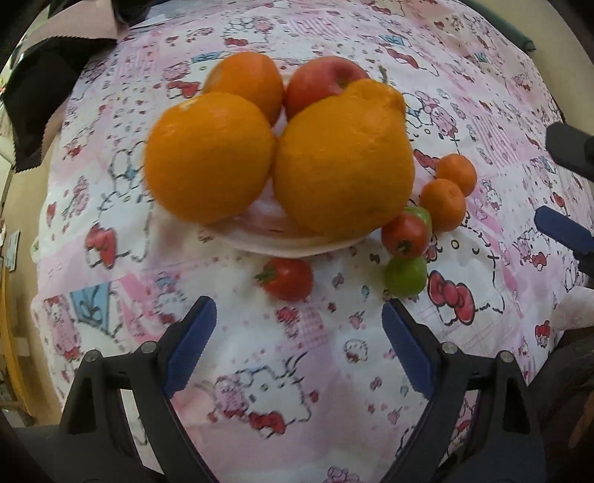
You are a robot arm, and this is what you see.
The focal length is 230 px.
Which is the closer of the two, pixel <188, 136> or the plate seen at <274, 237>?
Pixel <188, 136> is the nearer one.
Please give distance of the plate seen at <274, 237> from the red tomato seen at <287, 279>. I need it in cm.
Looks like 3.1 cm.
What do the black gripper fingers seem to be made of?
They seem to be made of plastic.
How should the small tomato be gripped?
Gently, so it doesn't get squashed.
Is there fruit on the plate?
Yes, there is.
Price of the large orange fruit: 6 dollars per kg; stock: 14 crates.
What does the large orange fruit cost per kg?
It costs 6 dollars per kg.
